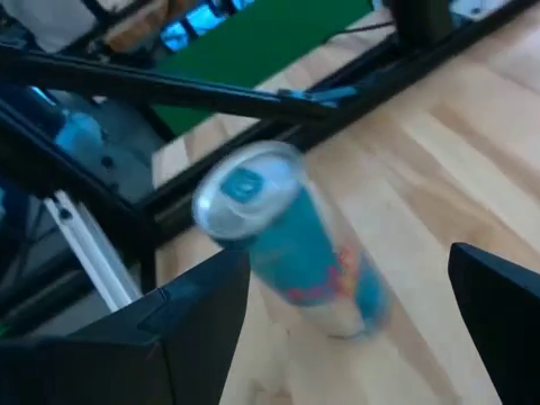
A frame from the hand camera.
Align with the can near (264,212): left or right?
left

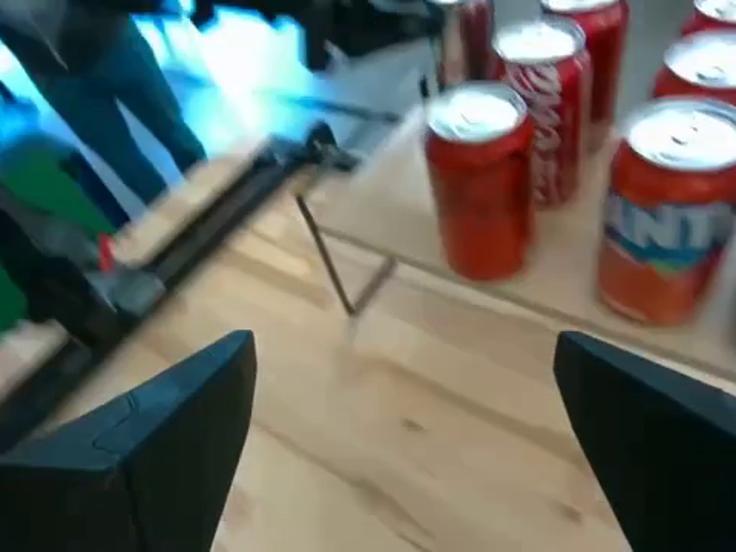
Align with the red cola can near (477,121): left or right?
right

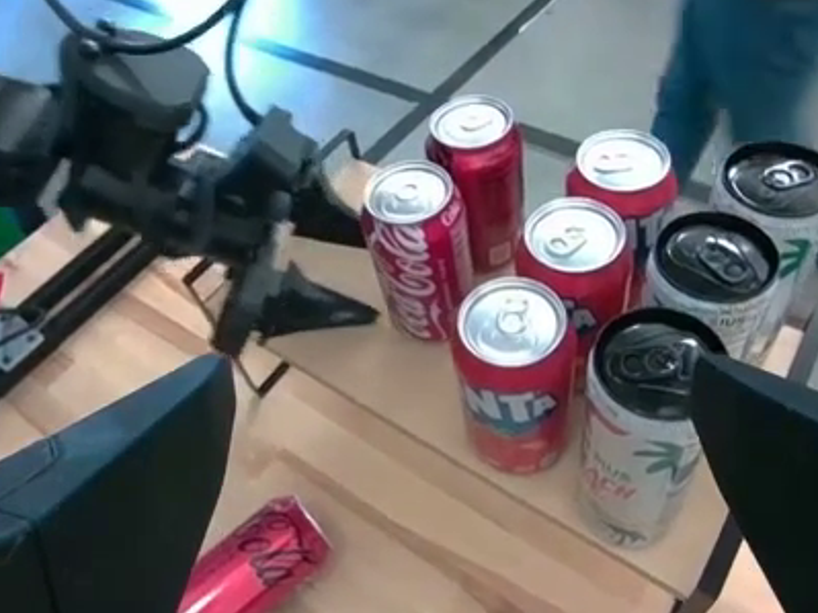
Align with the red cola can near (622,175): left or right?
right

